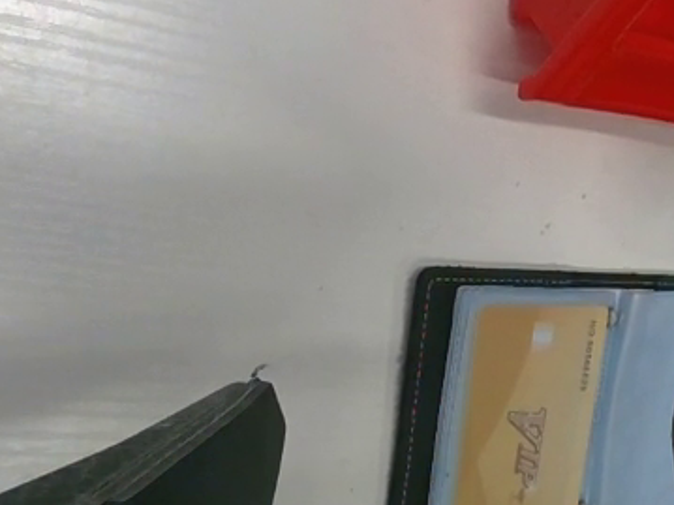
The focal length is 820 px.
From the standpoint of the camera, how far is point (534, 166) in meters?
0.254

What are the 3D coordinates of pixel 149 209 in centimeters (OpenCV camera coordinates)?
(-4.3, -1.0, 20.9)

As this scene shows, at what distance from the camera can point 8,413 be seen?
0.663ft

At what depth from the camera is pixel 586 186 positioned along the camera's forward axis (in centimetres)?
26.5

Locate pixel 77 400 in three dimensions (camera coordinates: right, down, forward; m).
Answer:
(-0.060, 0.036, 0.208)

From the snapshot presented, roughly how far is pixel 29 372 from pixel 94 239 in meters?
0.034

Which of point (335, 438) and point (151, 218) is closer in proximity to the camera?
point (151, 218)

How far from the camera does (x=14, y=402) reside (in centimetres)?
20.2

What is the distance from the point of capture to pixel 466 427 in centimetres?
24.9

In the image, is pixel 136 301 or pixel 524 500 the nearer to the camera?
pixel 136 301

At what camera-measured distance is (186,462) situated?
4.37 inches

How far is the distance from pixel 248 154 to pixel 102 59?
39 millimetres

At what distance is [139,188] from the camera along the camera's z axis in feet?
0.678

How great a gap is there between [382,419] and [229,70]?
0.352 ft

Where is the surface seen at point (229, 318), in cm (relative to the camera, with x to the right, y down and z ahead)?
(-2.7, 1.7, 22.1)

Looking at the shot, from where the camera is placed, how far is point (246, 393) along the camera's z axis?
139mm

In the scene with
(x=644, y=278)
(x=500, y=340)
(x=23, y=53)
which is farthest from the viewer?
(x=644, y=278)

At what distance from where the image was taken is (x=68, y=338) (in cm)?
20.5

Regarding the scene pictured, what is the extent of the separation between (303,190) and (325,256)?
0.019 m

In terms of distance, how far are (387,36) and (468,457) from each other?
0.128 metres

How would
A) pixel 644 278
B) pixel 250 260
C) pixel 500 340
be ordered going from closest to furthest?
pixel 250 260, pixel 500 340, pixel 644 278

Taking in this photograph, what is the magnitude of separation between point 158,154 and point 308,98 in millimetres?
41

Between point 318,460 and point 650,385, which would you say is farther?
point 650,385
